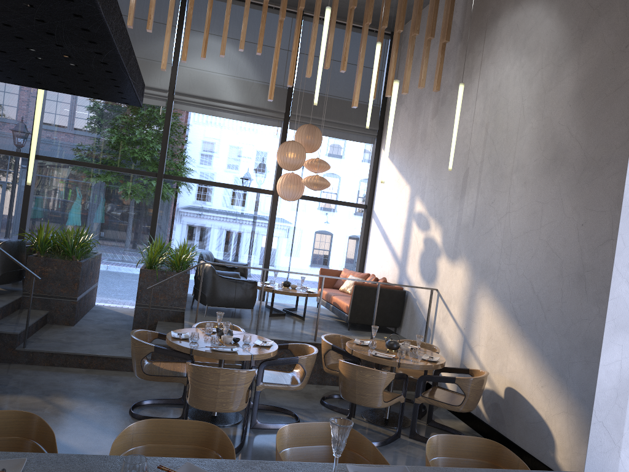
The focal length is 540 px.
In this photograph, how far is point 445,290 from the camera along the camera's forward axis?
7154 millimetres

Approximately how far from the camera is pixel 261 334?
23.0ft

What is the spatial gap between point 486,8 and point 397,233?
361cm

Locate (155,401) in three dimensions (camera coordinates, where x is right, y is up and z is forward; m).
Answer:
(-1.60, -1.67, 5.49)

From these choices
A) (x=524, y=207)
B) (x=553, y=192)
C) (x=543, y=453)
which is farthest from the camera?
(x=524, y=207)

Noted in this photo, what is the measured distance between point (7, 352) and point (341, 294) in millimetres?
4993

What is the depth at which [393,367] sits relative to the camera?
19.6 feet

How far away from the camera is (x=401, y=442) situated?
17.6ft

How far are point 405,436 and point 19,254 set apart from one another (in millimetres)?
5585

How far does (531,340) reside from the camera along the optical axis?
5.31m

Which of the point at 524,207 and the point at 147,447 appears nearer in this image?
the point at 147,447

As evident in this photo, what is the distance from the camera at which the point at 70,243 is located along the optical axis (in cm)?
762

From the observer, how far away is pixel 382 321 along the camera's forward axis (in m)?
8.22

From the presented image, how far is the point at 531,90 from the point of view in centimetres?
586

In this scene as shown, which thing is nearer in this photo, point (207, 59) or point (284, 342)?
point (284, 342)

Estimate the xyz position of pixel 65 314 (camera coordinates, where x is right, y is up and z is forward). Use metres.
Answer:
(-3.45, -1.09, 7.54)

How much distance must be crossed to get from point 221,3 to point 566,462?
872 cm

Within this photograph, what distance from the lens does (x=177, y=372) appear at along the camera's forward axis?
5190 millimetres

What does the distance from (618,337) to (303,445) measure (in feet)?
10.5

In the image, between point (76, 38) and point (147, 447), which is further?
point (147, 447)

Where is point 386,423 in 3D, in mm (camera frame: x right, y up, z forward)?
(763, -2001, 5809)

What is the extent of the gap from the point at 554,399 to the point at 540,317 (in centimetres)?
77

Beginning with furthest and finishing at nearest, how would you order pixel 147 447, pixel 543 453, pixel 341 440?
1. pixel 543 453
2. pixel 147 447
3. pixel 341 440
